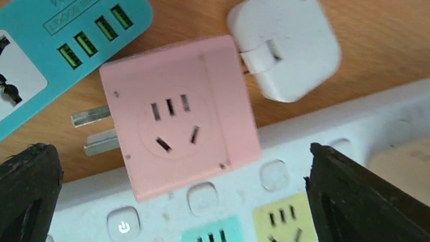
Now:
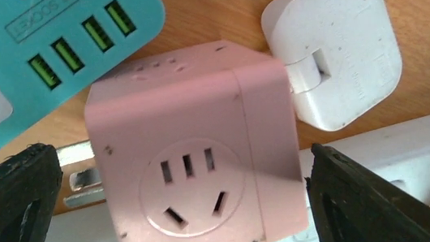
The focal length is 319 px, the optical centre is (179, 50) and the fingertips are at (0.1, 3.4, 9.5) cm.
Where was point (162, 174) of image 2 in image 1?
[153, 112]
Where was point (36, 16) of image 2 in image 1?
[64, 17]
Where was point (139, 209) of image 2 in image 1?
[138, 137]
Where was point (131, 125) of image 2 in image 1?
[130, 77]
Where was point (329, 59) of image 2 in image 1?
[280, 46]
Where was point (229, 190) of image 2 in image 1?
[200, 125]
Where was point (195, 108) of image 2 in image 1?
[172, 65]
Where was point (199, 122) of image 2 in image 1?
[175, 75]
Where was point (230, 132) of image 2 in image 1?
[198, 83]
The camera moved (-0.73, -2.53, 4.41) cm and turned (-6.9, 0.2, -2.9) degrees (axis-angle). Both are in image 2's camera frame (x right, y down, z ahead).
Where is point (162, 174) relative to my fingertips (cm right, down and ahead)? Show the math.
Match in image 1: (153, 112)
Lens distortion: small
Corrected for the turn = (153, 112) rotated by (6.9, -0.2, 2.9) degrees = (150, 71)
Parallax in y = 71 − 174 = -103 px
Pixels from centre = 71 − 50 = 21 px
Depth = (focal length × move down − pixels from centre × move ahead) ÷ parallax = (319 × (-2.53) − 21 × 4.41) ÷ (-103) = (-807.07 − 92.61) ÷ (-103) = -899.68 ÷ (-103) = 8.7 cm
Right of the camera = (x − centre x) × depth ÷ focal length = (162 − 179) × 8.7 ÷ 319 = -0.5 cm
Down from the camera = (y − centre y) × depth ÷ focal length = (174 − 50) × 8.7 ÷ 319 = 3.4 cm
Offset = (right, down, depth) − fingertips = (-0.5, 3.4, 8.7) − (0.1, 3.4, 9.5) = (-0.6, 0.0, -0.8) cm
If I closed now, would that point be between the fingertips? yes
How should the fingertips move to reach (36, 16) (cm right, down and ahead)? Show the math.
Match in image 1: (64, 17)
Lens distortion: small
Corrected for the turn = (64, 17) rotated by (6.9, -0.2, 2.9) degrees = (63, -29)
Parallax in y = -29 − 16 = -45 px
Pixels from centre = -29 − 50 = -79 px
Depth = (focal length × move down − pixels from centre × move ahead) ÷ parallax = (319 × (-2.53) − (-79) × 4.41) ÷ (-45) = (-807.07 − (-348.39)) ÷ (-45) = -458.68 ÷ (-45) = 10.2 cm
Right of the camera = (x − centre x) × depth ÷ focal length = (36 − 179) × 10.2 ÷ 319 = -4.6 cm
Down from the camera = (y − centre y) × depth ÷ focal length = (16 − 50) × 10.2 ÷ 319 = -1.1 cm
Offset = (right, down, depth) − fingertips = (-4.6, -1.1, 10.2) − (0.1, 3.4, 9.5) = (-4.7, -4.5, 0.7) cm
If I closed now, would that point be between the fingertips? no
